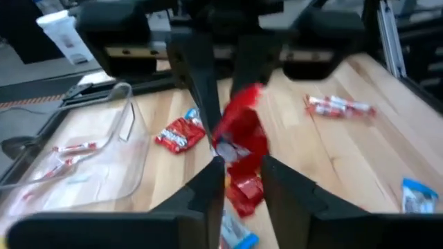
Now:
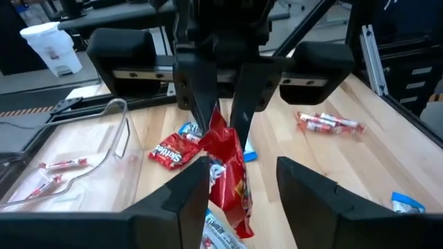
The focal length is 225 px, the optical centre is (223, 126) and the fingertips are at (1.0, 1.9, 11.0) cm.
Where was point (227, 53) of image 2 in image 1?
[224, 25]
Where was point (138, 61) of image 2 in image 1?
[131, 37]
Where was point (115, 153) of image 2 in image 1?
[120, 137]
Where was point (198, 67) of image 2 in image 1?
[193, 41]
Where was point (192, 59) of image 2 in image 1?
[187, 32]
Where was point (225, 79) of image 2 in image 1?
[223, 54]
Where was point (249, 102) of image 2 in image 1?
[248, 78]
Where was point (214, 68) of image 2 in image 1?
[210, 42]
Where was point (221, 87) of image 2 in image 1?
[220, 65]
